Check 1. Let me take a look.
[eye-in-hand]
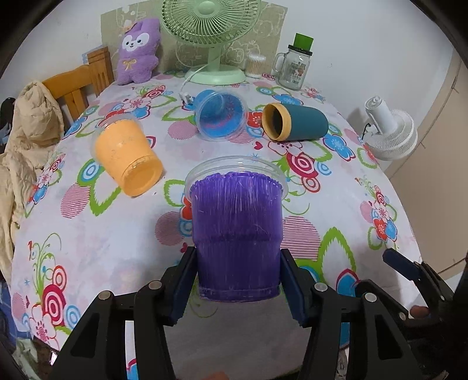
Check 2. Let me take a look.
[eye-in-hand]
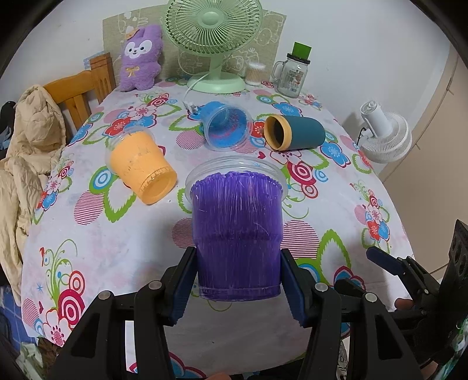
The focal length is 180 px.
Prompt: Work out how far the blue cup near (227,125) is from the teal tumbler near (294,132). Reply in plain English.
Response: The distance is about 12.3 centimetres.

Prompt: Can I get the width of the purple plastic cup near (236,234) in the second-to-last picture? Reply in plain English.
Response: Looks like 5.5 centimetres.

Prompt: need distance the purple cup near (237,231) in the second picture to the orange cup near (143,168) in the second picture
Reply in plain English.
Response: About 14.0 centimetres apart.

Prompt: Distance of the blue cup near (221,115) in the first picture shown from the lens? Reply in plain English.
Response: Roughly 28.1 centimetres.

